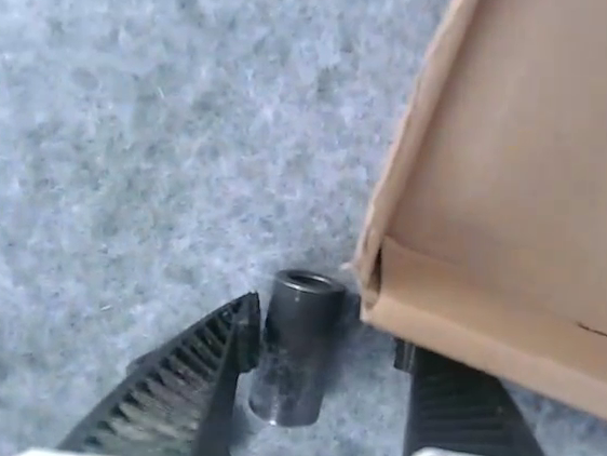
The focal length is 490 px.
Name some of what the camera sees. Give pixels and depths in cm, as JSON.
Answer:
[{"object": "cardboard box", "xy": [511, 190], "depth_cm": 12.2}, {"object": "sleeve", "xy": [297, 346], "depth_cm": 11.6}]

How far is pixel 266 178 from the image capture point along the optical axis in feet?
0.424

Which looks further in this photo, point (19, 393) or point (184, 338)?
point (19, 393)

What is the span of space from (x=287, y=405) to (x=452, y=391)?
4.3 centimetres

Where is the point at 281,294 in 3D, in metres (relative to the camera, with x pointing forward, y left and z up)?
(0.115, 0.005, -0.016)

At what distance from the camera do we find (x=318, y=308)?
0.375ft

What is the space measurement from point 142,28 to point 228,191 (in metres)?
0.048

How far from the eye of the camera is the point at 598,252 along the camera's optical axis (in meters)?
0.121

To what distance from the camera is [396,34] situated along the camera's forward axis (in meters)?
0.120

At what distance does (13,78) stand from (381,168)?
10.5cm

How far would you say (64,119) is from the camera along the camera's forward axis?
135 millimetres

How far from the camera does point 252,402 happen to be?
0.124 meters

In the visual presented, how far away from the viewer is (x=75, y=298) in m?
0.142

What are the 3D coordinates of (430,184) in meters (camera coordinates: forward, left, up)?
(0.124, -0.032, 0.011)

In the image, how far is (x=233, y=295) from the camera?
135mm

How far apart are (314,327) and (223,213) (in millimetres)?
40
